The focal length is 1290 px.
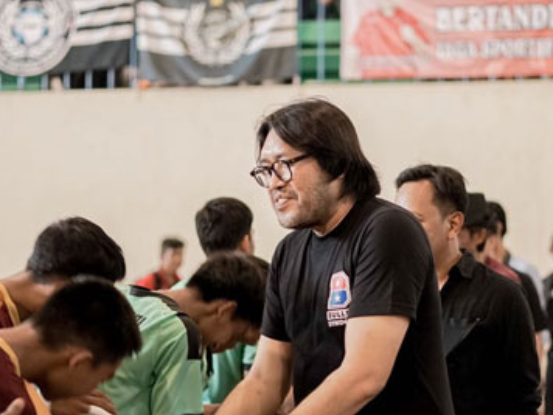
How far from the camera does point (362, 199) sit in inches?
116

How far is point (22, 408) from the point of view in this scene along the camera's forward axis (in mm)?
2398

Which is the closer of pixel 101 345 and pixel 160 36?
pixel 101 345

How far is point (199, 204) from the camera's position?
1214 centimetres

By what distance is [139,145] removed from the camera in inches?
481

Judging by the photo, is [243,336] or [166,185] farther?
[166,185]

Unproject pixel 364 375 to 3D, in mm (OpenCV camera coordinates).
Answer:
(182, 349, 2673)

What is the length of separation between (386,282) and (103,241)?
1159mm

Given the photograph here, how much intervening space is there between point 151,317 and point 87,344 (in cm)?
110

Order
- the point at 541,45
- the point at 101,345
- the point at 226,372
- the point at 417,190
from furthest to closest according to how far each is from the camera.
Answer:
the point at 541,45
the point at 226,372
the point at 417,190
the point at 101,345

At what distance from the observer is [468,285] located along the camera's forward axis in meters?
4.02

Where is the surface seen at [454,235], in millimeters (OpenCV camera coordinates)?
(547, 86, 3963)

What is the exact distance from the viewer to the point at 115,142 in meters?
12.3

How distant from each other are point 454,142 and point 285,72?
1642 mm

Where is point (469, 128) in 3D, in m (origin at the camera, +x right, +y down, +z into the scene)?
(1.73, -0.71, 11.51)

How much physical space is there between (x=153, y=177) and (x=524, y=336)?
8549 mm

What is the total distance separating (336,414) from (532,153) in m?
9.15

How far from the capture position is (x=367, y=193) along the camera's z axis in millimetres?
2968

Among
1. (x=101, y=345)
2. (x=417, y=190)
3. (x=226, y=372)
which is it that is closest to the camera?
(x=101, y=345)

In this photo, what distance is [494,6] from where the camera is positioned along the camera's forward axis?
10.8m

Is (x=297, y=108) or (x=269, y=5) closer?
(x=297, y=108)

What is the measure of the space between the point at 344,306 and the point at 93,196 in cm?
982

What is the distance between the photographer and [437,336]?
9.50ft
